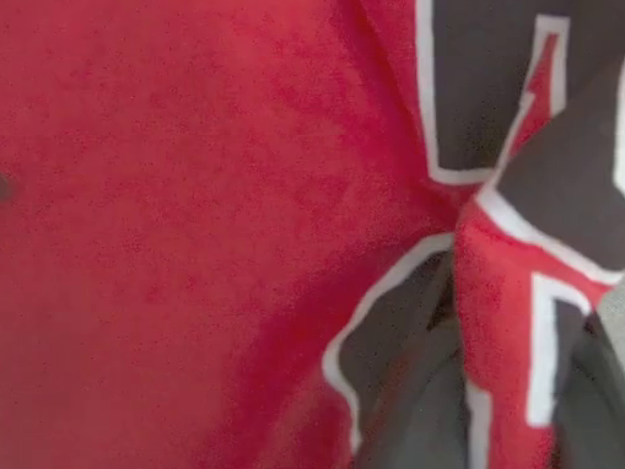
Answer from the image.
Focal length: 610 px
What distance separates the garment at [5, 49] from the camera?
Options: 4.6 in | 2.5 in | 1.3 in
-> 4.6 in
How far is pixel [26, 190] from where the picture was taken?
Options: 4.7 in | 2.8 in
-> 4.7 in
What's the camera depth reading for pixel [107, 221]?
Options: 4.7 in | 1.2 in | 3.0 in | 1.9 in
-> 4.7 in
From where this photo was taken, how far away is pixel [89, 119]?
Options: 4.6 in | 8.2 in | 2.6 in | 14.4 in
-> 4.6 in
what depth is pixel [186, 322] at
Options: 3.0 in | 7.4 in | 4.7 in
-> 4.7 in
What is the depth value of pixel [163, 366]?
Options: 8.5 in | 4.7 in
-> 4.7 in
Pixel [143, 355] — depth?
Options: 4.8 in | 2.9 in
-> 4.8 in
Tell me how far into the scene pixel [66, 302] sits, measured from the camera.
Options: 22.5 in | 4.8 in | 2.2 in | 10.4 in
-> 4.8 in
